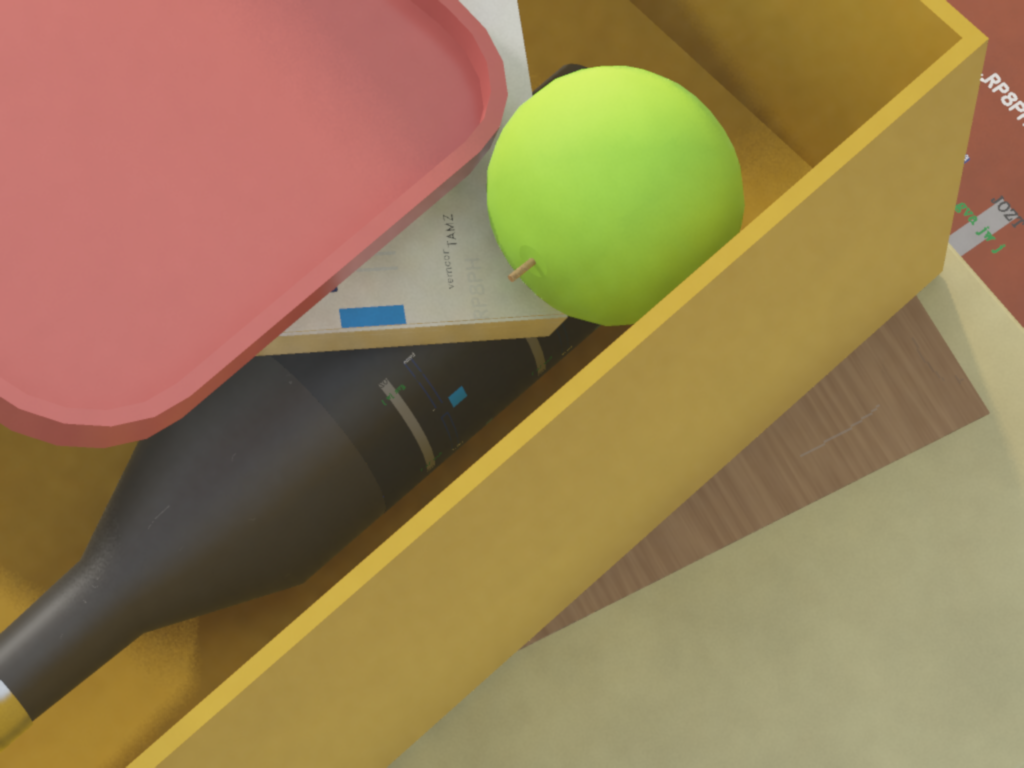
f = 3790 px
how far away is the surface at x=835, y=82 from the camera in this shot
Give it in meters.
1.28

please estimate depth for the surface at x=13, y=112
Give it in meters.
1.17

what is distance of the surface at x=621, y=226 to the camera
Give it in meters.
1.17

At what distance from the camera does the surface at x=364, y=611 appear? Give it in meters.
1.13

